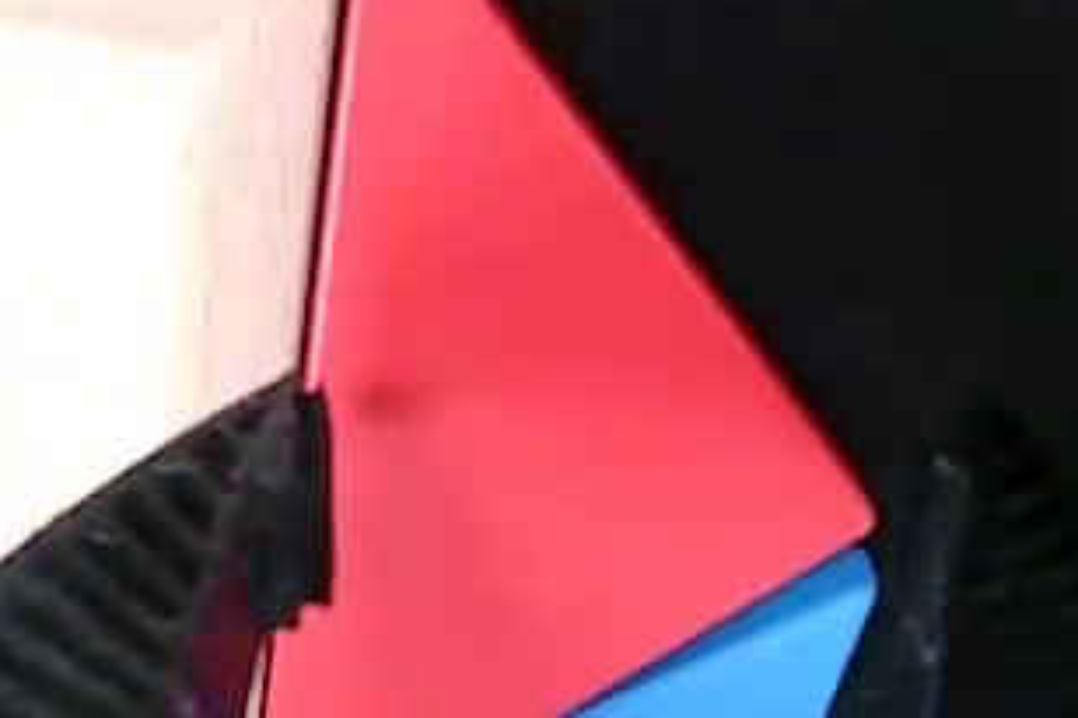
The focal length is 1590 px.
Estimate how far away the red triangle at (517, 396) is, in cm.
13.8
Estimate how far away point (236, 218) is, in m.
0.134
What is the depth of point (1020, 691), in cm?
9.3
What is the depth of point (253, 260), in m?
0.135
